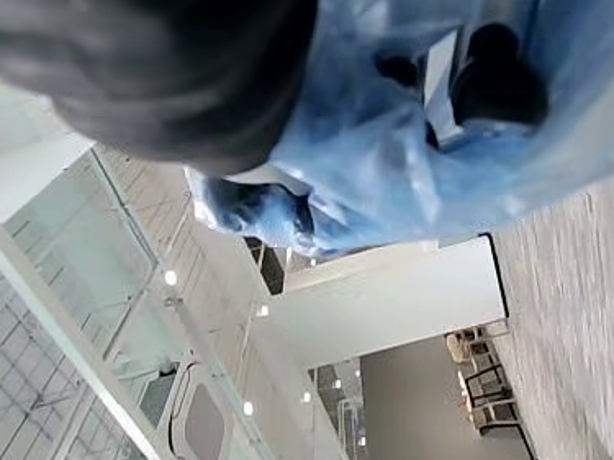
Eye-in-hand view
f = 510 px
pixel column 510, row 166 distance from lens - 12.0 cm
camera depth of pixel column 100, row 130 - 6.6 cm
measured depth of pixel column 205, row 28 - 5.3 cm
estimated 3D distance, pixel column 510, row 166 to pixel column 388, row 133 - 5.1 cm
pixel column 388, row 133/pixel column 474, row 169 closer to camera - pixel column 388, row 133
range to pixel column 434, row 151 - 11.4 cm
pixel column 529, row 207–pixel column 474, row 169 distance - 2.3 cm
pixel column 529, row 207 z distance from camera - 13.1 cm
